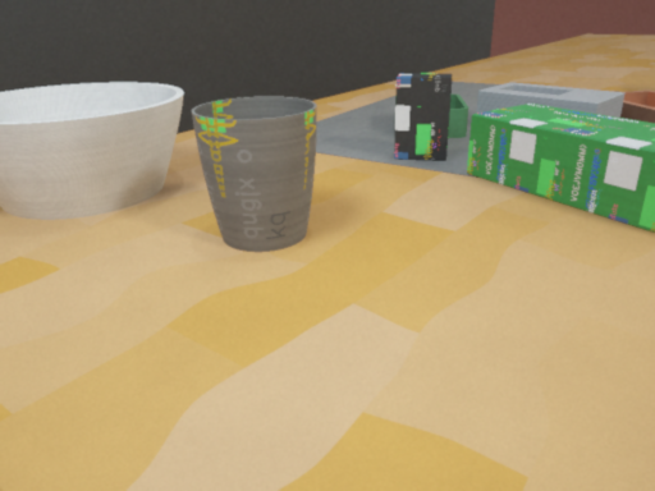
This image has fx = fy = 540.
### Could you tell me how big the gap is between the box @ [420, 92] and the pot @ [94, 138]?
around 5 inches

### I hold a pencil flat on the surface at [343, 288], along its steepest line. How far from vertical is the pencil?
around 90°

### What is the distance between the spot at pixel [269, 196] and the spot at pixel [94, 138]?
around 4 inches

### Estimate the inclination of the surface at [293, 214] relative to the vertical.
around 9°

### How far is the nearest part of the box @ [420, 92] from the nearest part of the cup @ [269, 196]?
around 5 inches

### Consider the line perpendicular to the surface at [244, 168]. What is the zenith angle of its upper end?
around 85°

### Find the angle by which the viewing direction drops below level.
around 25°

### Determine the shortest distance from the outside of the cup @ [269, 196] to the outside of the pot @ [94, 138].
around 2 inches

